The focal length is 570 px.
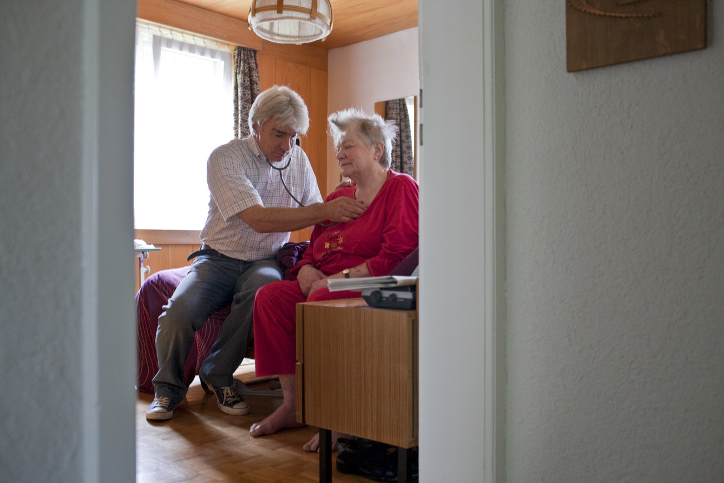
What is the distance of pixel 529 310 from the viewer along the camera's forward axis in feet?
3.62

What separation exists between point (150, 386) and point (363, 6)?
115 inches

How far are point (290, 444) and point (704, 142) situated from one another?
1543 mm

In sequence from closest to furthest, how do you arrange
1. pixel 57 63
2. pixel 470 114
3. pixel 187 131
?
pixel 57 63 < pixel 470 114 < pixel 187 131

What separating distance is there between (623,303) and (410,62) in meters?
3.75

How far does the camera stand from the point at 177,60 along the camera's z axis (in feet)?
13.2

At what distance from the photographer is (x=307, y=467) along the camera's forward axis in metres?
1.70

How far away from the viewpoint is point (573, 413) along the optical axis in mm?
1050

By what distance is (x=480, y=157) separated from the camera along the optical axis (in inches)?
43.3

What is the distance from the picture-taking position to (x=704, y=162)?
92 cm

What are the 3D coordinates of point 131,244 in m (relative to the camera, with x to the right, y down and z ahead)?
(-0.23, 0.00, 0.56)

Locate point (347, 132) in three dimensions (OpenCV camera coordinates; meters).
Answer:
(-0.06, -0.43, 2.23)

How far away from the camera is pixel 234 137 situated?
431 centimetres

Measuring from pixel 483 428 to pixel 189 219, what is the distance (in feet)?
11.1

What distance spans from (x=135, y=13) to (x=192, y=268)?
198cm

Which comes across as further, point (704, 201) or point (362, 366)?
point (362, 366)

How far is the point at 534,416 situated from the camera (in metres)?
1.10

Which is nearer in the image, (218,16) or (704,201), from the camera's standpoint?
(704,201)

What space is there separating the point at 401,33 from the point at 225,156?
2645mm

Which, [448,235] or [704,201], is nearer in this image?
[704,201]

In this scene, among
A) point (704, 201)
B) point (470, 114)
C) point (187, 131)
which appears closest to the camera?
point (704, 201)

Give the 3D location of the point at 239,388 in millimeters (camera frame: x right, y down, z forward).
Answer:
(-558, 668, 2572)

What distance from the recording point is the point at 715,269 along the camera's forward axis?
91cm
